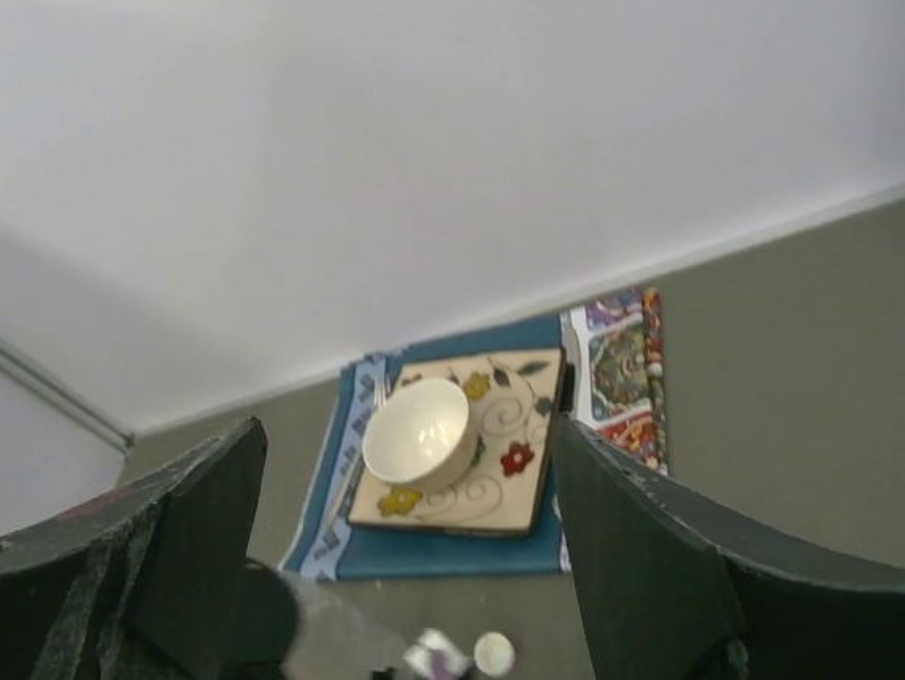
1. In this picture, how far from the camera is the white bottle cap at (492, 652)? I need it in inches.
That's 19 in.
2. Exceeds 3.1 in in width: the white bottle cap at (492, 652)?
Nope
